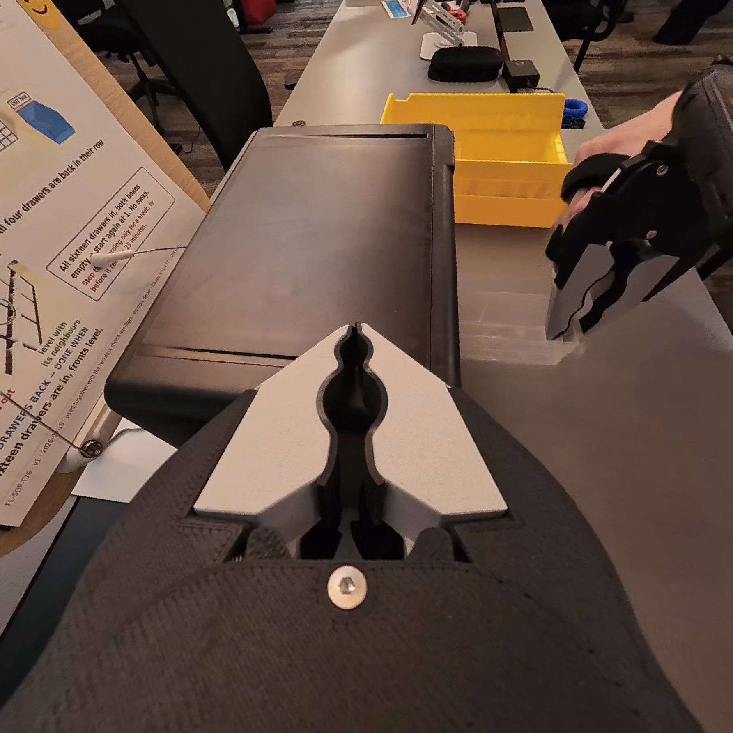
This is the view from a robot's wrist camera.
**what is distance of the spot at (513, 523) to the camera
Answer in m.**
Looks like 0.064 m.

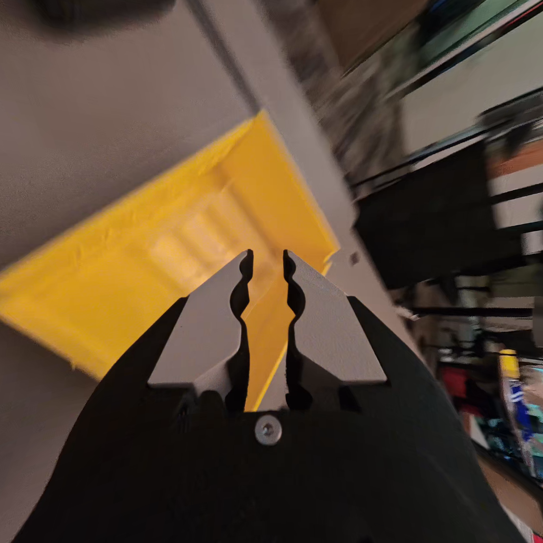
**what is distance of the spot at (417, 130) to the camera
Answer in m.**
Looks like 3.421 m.

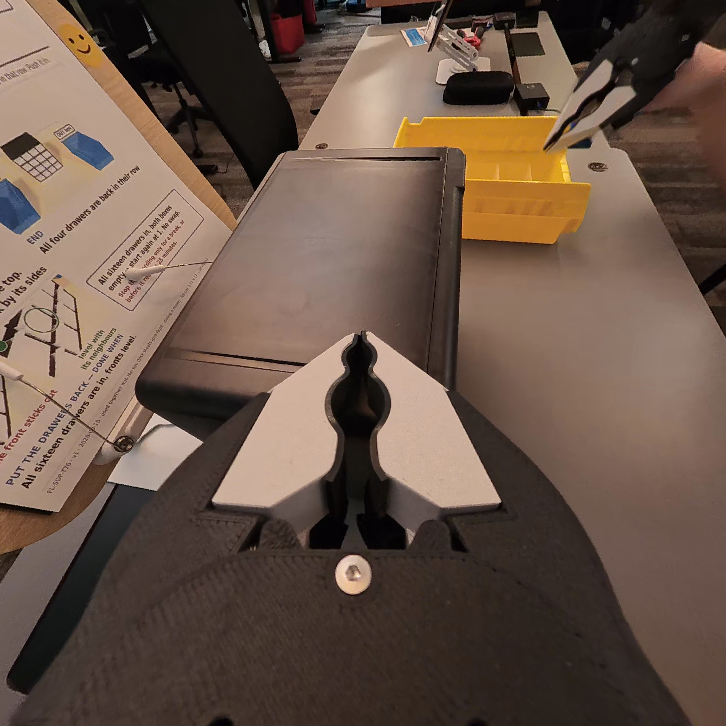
**what is distance of the spot at (377, 321) to the camera
Answer in m.**
Looks like 0.164 m.

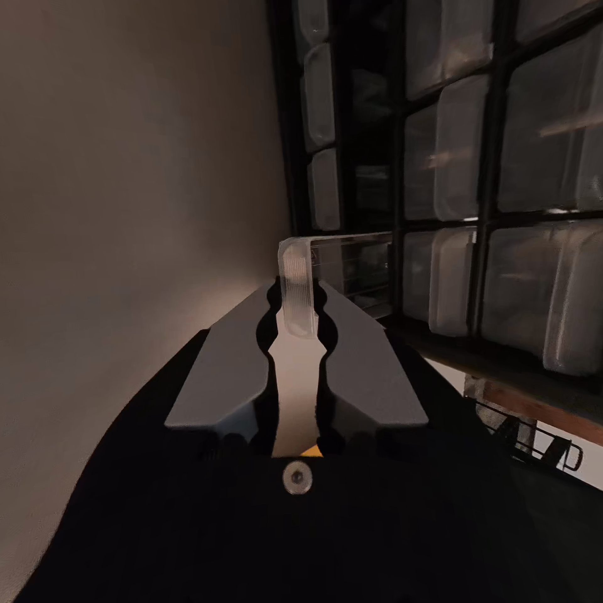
**what is distance of the spot at (136, 12) to the camera
Answer in m.**
Looks like 0.153 m.

